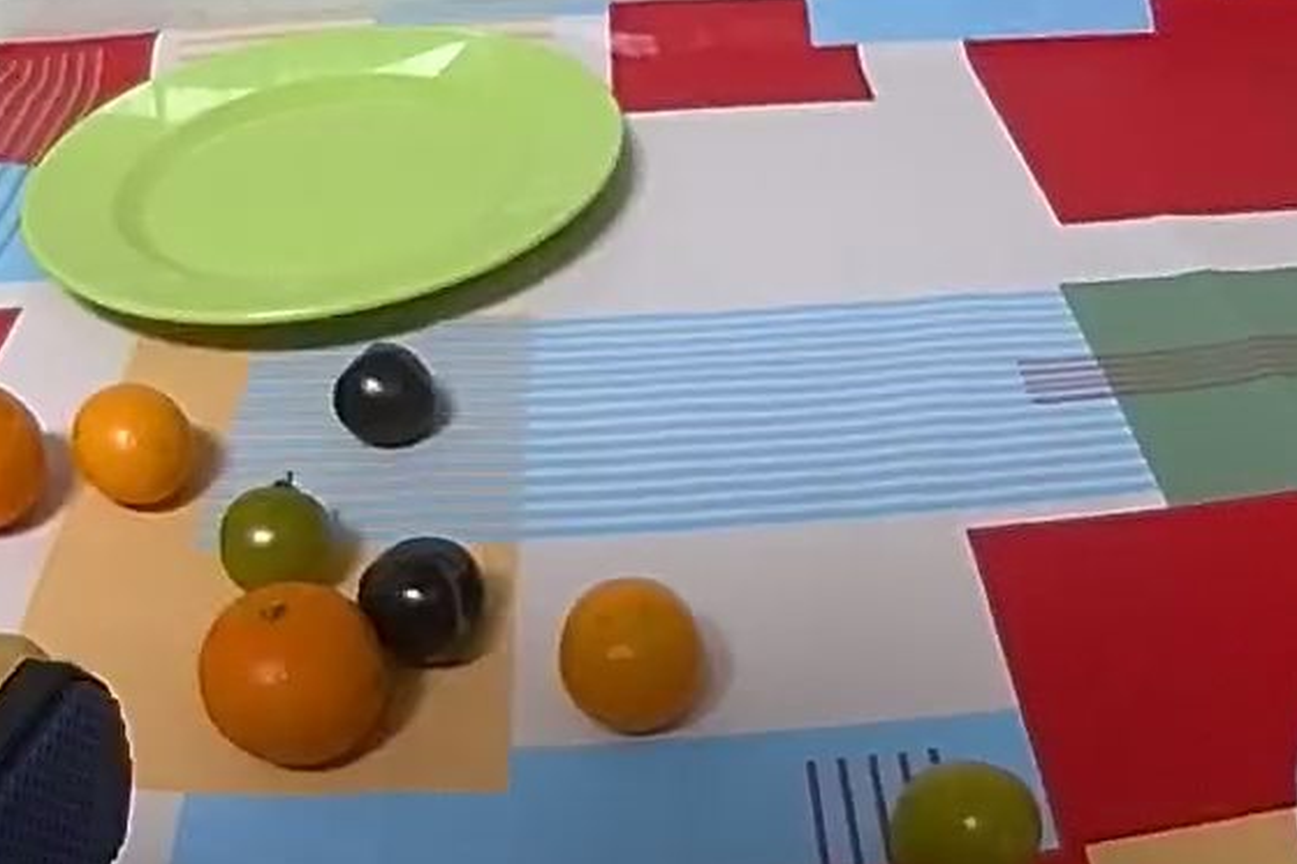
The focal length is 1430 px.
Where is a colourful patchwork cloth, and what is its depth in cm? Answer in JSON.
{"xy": [1071, 371], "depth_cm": 40.3}
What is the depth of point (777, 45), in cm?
59.2
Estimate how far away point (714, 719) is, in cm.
29.6
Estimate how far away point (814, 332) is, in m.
0.423
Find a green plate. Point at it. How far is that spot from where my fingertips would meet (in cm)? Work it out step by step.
Where the fingertips would meet: pixel (725, 638), depth ≈ 12.9 cm
Green plate: pixel (313, 172), depth ≈ 50.6 cm
Ahead = object depth - fingertip depth = 50.6 - 12.9 = 37.7 cm
Right of the fingertips ≈ -14.7 cm
Down from the fingertips ≈ -6.3 cm
Distance = √(ahead² + right² + down²) = √(37.7² + (-14.7)² + (-6.3)²) = 41.0 cm
